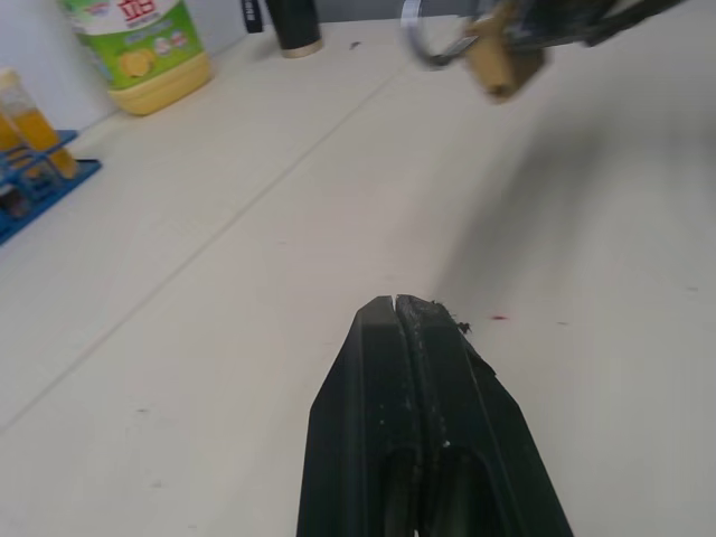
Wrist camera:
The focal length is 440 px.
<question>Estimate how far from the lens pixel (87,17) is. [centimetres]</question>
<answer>53.1</answer>
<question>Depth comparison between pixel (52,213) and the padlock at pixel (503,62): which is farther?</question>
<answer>pixel (52,213)</answer>
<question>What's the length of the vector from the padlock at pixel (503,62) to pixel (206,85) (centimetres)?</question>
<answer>64.0</answer>
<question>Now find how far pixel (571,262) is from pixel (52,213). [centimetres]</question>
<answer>50.0</answer>
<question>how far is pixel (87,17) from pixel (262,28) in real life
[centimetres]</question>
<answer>22.2</answer>
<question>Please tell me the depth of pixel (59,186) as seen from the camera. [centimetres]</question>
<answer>49.9</answer>
